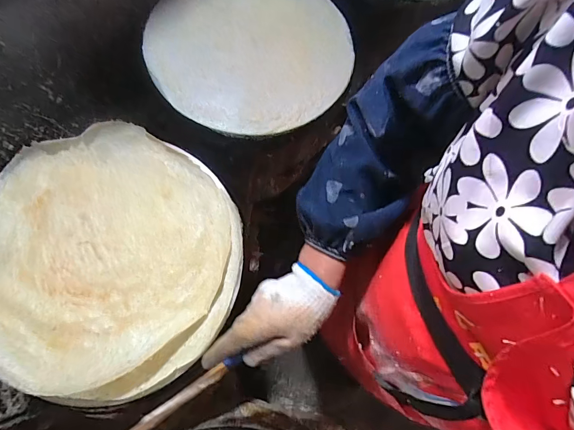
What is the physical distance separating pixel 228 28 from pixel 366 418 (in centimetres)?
126.3

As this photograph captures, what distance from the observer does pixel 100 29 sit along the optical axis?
0.750m

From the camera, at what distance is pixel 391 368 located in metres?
0.485

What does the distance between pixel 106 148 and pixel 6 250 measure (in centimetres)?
20.4

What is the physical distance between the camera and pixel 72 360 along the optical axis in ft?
1.460

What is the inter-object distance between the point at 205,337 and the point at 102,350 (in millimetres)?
137

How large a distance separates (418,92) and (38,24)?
2.372 feet

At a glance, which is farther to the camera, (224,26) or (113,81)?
(113,81)

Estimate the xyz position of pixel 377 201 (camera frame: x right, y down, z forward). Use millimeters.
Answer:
(102, -17, 423)

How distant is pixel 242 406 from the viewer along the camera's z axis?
72.0cm

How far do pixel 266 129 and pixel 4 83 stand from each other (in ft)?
1.841

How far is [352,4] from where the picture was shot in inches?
29.84

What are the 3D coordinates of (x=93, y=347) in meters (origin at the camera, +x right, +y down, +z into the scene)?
(-0.258, 0.176, 0.453)

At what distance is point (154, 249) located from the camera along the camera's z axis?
499 mm

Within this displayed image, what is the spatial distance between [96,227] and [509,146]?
0.495 meters

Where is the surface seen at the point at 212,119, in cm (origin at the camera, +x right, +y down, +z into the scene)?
(-13.2, -16.8, 60.3)

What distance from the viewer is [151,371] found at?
466 millimetres

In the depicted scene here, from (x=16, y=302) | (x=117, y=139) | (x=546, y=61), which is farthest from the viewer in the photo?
(x=117, y=139)

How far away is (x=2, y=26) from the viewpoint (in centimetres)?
58.0

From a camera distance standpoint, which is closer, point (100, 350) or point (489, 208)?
point (489, 208)

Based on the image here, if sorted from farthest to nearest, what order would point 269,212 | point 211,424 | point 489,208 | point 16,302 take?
point 269,212
point 211,424
point 16,302
point 489,208

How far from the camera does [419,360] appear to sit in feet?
1.374
